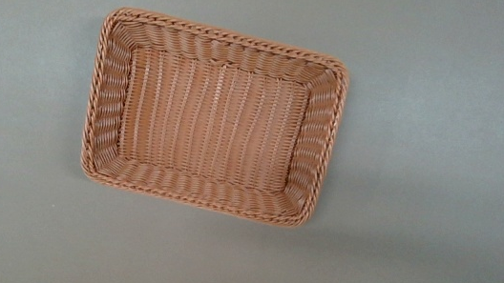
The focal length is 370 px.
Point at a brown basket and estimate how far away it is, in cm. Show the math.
Position in the image: (101, 95)
Edges: (91, 89), (332, 147)
Apparent span = √((332 - 91)² + (147 - 89)²) = 248 px
True span ≈ 34.4 cm
Depth = focal length × true span / apparent span = 370 × 34.4 / 248 = 51.3 cm
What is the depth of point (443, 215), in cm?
59.5
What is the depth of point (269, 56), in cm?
51.2
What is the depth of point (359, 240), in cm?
60.5
